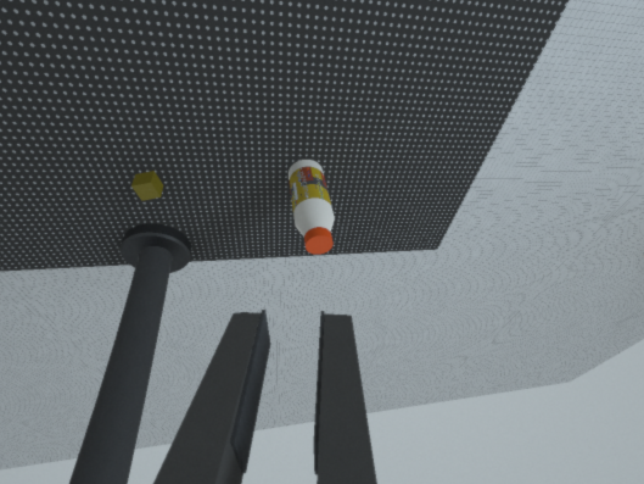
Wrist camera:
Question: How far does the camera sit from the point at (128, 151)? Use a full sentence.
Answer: The point at (128, 151) is at a depth of 394 millimeters.

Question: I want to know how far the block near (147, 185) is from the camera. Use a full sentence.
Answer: The block near (147, 185) sits 404 millimeters from the camera.

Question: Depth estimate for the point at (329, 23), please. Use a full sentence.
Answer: The z-distance from the camera to the point at (329, 23) is 328 millimeters.

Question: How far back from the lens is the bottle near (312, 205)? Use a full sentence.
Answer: From the lens, the bottle near (312, 205) is about 376 millimeters away.

